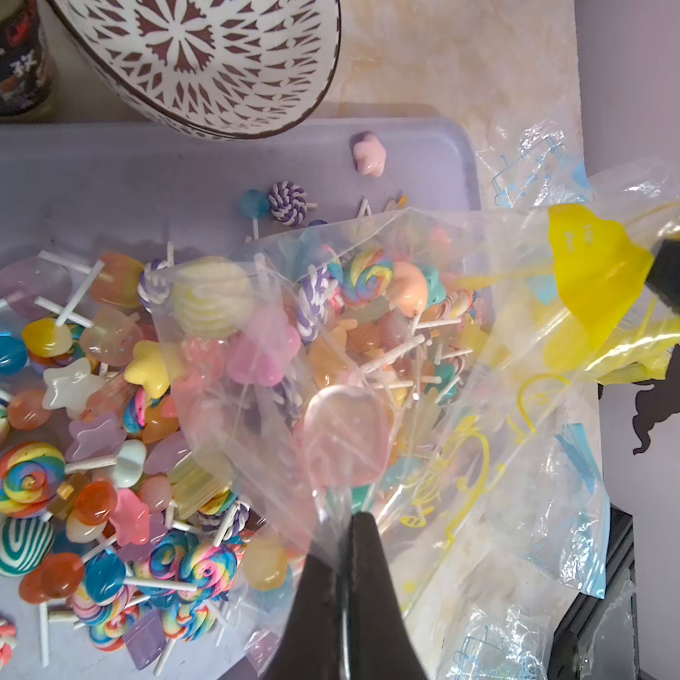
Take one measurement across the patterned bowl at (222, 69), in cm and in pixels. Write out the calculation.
Real size ≈ 9.5 cm
Opposite edges: (96, 69), (334, 69)
Apparent size = 334 − 96 = 238 px
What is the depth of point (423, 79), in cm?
28.5
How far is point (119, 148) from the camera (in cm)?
16.9
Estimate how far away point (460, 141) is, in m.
0.307
